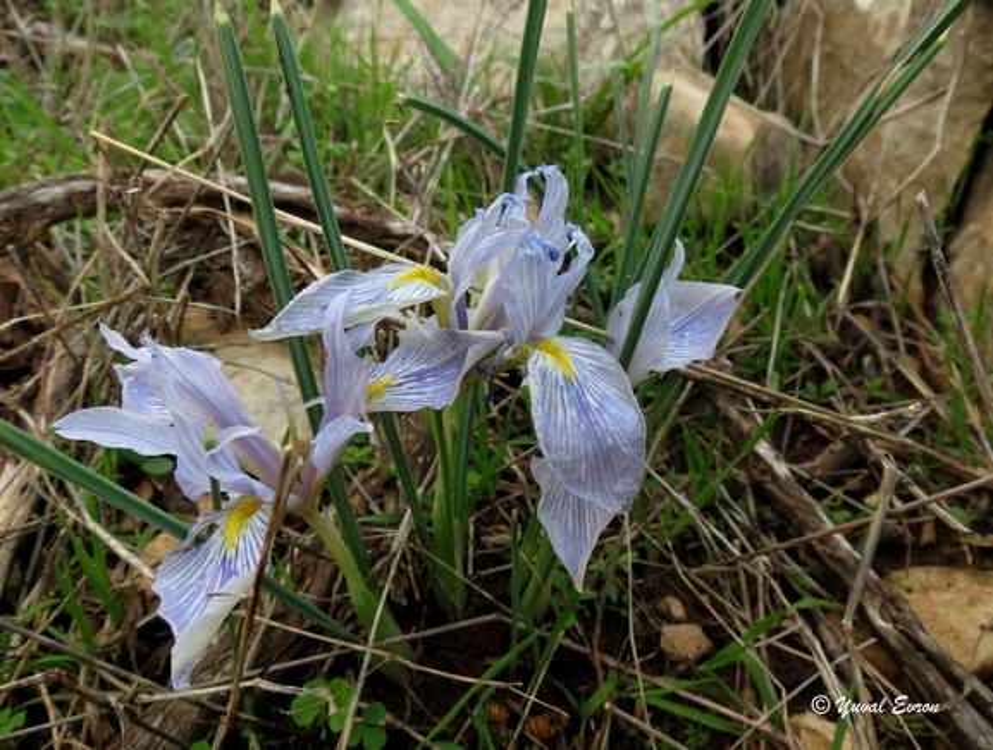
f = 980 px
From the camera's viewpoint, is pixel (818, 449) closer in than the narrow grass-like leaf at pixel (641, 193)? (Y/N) N
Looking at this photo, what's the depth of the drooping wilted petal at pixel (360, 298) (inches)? 9.5 in or so.
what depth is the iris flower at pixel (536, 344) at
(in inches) Estimated at 9.5 in.
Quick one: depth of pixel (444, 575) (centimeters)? Maybe 29.4 cm.
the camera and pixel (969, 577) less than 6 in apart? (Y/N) N
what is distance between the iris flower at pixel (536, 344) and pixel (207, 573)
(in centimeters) 9.6 cm
